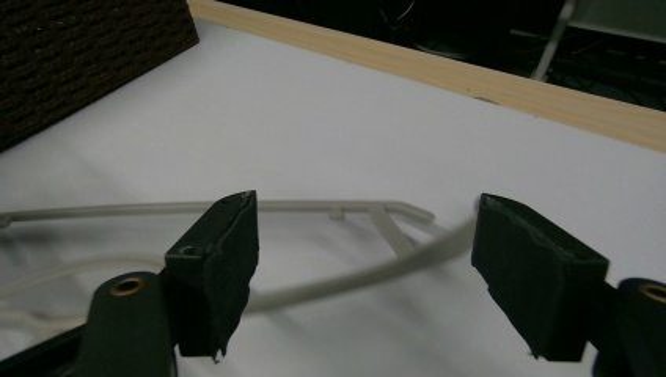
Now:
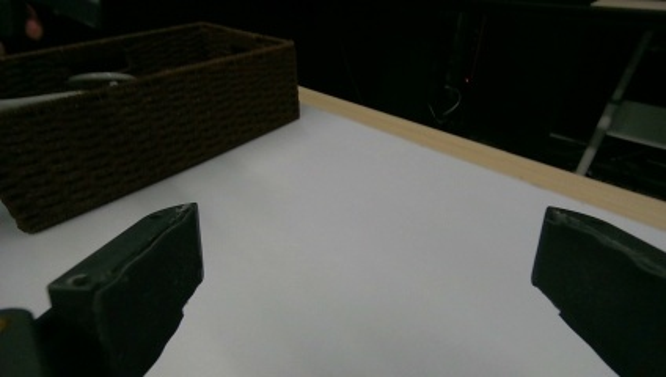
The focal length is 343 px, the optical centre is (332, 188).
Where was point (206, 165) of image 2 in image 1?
[72, 119]
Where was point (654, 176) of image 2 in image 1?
[611, 67]
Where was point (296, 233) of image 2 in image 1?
[180, 199]
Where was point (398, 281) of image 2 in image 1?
[305, 250]
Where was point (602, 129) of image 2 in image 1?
[564, 20]
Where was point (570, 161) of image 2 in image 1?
[531, 59]
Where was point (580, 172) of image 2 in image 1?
[540, 72]
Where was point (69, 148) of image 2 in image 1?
out of view
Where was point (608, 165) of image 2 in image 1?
[568, 60]
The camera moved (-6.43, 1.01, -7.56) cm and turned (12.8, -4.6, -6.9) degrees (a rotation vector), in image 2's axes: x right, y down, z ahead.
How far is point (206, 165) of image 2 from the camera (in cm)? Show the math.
In image 1: (72, 119)
Lens distortion: small
With the camera's turn undone = (72, 119) rotated by (-12.8, 4.6, 6.9) degrees = (124, 171)
Shift in x = 124 - 206 = -82 px
Pixels from centre = 124 - 332 = -208 px
Depth = (focal length × move right - pixels from centre × move ahead) / shift = (343 × (-6.43) - (-208) × (-7.56)) / (-82) = (-2205.49 - 1572.48) / (-82) = -3777.97 / (-82) = 46.1 cm
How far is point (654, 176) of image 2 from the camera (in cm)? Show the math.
In image 1: (611, 67)
Lens distortion: small
With the camera's turn undone = (611, 67) rotated by (-12.8, 4.6, 6.9) degrees = (655, 179)
Shift in y = 179 - 176 = 3 px, too small to triangulate
Depth ≈ 158.7 cm
